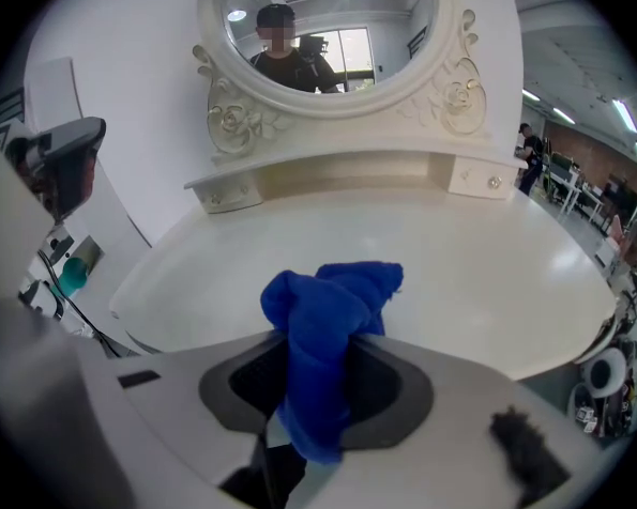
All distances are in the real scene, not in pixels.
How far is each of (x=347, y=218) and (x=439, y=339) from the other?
0.190m

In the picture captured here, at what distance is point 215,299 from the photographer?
0.166 meters

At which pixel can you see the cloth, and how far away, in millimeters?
[328,319], 88 millimeters

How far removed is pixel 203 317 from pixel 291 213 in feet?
0.674

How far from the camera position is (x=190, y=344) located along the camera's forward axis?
0.416 ft

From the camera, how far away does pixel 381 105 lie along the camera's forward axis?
236 millimetres

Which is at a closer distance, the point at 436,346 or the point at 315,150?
the point at 436,346

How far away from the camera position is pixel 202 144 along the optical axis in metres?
0.362

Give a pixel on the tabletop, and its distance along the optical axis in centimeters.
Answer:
[458, 263], 14.6 centimeters

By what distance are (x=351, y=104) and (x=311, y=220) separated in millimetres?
256

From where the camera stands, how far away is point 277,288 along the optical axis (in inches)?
3.99

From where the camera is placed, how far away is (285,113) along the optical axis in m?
0.276

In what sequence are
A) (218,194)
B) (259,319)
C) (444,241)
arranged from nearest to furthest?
(259,319) < (444,241) < (218,194)

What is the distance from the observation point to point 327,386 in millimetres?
79

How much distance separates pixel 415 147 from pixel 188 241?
45.0 centimetres

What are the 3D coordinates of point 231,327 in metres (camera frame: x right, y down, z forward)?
(-0.084, 0.072, 0.139)

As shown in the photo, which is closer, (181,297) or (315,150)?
(181,297)

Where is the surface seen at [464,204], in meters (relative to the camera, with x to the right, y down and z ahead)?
(0.259, -0.087, 0.221)

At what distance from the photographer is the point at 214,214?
1.145ft
